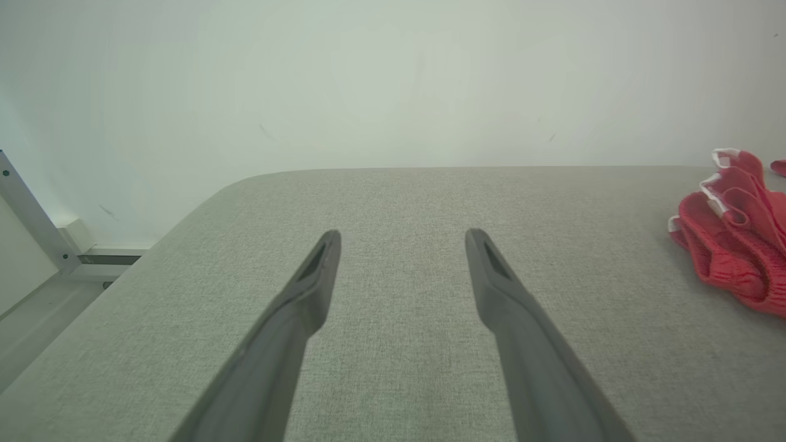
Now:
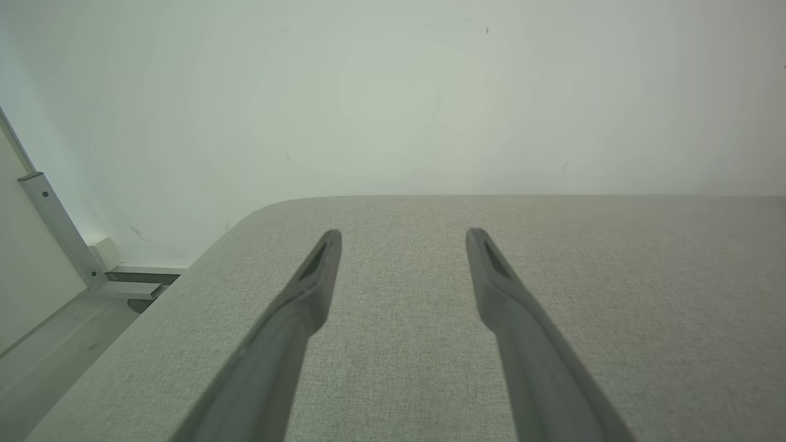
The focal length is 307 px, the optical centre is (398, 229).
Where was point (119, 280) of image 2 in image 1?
[93, 263]
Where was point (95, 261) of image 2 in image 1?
[66, 244]
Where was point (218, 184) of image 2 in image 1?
[191, 159]
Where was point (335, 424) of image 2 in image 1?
[300, 399]
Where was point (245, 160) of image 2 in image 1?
[218, 133]
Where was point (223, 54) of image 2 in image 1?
[189, 16]
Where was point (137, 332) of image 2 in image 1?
[94, 310]
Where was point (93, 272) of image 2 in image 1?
[64, 255]
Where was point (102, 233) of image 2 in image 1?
[72, 214]
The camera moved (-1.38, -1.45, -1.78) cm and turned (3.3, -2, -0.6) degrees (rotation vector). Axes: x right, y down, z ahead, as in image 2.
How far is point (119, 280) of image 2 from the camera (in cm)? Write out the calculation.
In image 1: (93, 263)
Lens distortion: too large to triangulate
Depth ≈ 84.8 cm
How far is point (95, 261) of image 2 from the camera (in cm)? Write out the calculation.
In image 1: (66, 244)
Lens distortion: too large to triangulate
Depth ≈ 81.2 cm
